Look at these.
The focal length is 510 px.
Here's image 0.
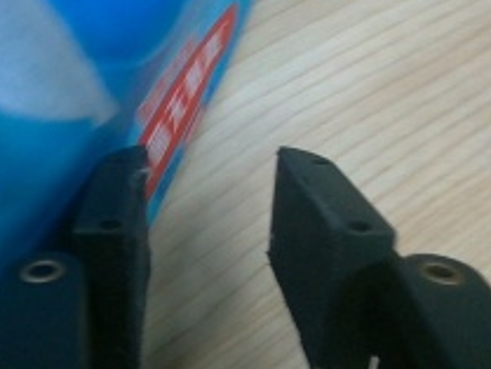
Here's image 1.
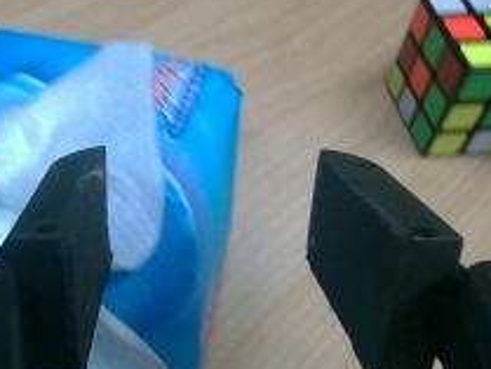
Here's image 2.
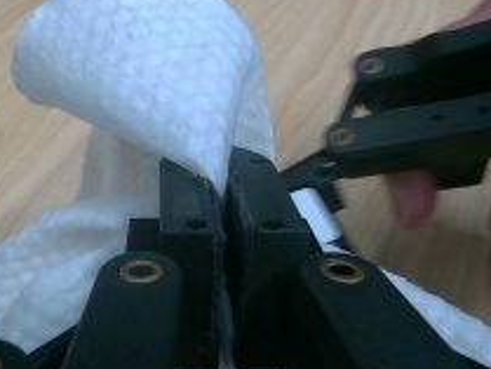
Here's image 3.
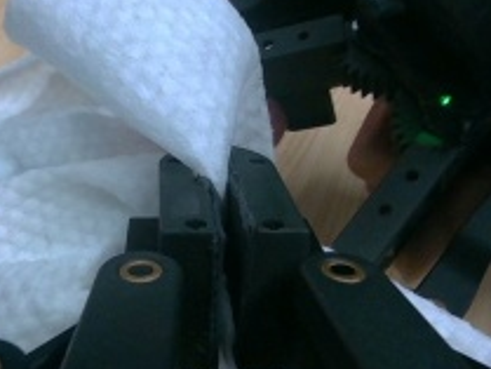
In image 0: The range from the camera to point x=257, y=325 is 11.9 cm.
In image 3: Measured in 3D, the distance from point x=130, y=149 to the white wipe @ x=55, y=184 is 2.2 cm.
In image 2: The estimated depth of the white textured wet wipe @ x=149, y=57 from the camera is 9.7 cm.
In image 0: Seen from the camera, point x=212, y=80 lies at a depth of 13.7 cm.
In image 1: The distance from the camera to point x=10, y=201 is 13.3 cm.
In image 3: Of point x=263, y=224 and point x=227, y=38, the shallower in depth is point x=263, y=224.
